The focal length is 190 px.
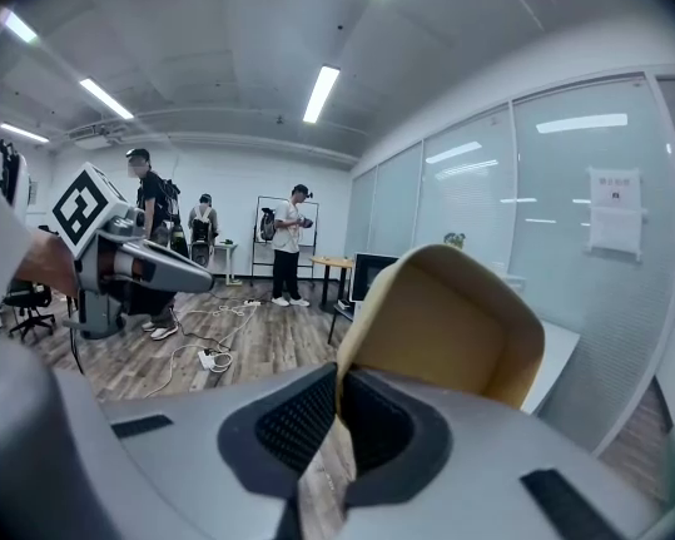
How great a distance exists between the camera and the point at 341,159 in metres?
3.50

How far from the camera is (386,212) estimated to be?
2600 mm

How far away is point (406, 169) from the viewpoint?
2.19 meters

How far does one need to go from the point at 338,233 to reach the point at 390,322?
3875 mm

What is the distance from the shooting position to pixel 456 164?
1.49 m

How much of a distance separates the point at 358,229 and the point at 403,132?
178.4 centimetres

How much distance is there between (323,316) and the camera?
2494 mm

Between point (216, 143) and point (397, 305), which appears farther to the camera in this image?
point (216, 143)

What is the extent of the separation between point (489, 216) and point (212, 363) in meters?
2.48

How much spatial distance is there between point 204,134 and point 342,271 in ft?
11.41

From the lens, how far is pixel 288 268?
2702 mm

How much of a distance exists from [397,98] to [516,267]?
295.8cm

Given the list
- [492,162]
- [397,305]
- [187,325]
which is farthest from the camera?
[187,325]

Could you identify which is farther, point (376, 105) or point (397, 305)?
point (376, 105)

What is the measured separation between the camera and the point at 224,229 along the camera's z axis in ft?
10.71

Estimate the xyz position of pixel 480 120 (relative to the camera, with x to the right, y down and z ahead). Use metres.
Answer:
(1.273, -1.354, 1.169)

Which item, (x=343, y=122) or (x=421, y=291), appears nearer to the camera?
(x=421, y=291)

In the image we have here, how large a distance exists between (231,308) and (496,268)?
289.0 centimetres

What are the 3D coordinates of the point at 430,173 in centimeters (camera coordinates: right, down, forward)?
(101.6, -107.1, 181.4)

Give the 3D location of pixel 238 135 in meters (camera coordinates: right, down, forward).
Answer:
(-1.799, -2.409, 2.768)

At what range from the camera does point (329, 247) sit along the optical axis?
3.92 metres

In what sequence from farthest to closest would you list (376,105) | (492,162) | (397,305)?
(376,105) > (492,162) > (397,305)

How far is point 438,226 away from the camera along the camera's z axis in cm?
171.3
